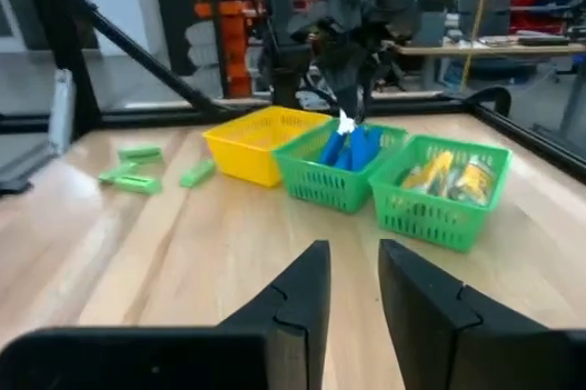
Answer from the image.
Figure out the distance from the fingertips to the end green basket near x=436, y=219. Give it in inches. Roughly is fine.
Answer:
9
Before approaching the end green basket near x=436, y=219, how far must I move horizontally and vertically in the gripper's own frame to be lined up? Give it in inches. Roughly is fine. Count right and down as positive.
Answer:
(4, 3)
